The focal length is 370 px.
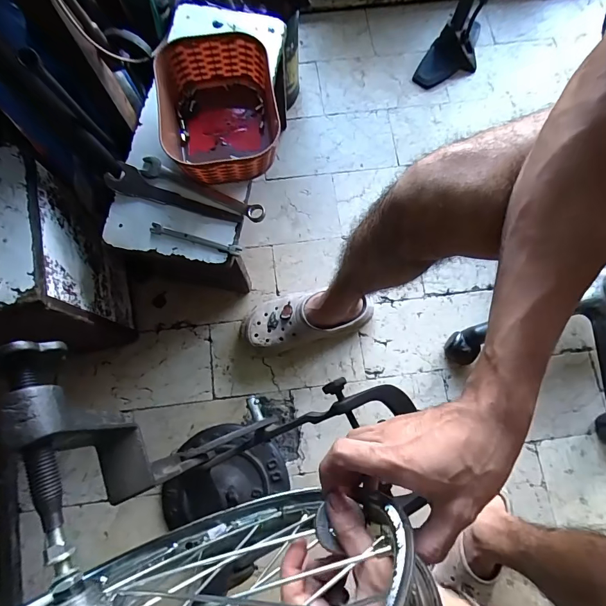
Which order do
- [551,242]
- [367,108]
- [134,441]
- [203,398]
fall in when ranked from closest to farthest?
1. [551,242]
2. [134,441]
3. [203,398]
4. [367,108]

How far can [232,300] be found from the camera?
769 mm

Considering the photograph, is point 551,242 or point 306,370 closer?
point 551,242

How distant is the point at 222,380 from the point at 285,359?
129mm

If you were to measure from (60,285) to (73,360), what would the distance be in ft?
0.91

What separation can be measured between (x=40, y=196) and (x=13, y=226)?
0.206 ft

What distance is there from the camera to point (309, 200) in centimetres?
82.3

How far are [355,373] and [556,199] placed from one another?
0.54 metres

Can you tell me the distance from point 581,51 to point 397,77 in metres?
0.47

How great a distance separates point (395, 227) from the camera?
0.34 meters

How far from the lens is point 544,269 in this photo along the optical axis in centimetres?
24.5

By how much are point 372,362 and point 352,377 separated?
1.99 inches

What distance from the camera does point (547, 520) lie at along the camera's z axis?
683 mm

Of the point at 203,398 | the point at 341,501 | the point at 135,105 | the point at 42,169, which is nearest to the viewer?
the point at 341,501

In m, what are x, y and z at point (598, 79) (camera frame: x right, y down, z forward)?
(0.177, -0.134, 0.224)

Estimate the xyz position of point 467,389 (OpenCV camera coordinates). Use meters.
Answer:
(0.125, 0.066, 0.286)

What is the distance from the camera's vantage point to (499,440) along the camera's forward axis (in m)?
0.25

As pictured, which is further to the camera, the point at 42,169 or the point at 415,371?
the point at 415,371

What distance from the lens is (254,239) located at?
2.615 ft

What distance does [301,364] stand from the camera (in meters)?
0.74

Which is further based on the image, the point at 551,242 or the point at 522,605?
the point at 522,605

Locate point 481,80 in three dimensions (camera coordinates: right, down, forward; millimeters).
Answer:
(432, -537, 905)

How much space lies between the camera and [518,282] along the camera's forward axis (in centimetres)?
25.4
